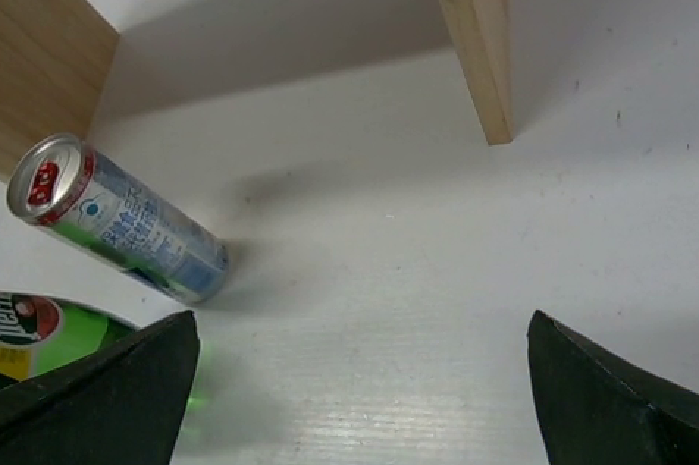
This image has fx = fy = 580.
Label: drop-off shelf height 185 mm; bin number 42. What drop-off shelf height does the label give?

The label gives a drop-off shelf height of 185 mm.

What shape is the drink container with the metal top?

It is a tall, slim cylinder.

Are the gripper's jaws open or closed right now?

The gripper is open, with a wide gap between its two dark fingers.

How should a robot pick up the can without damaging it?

It should grip the can gently around its sides so the thin metal doesn't dent.

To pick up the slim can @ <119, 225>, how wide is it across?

5.0 cm

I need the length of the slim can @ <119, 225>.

13.9 cm

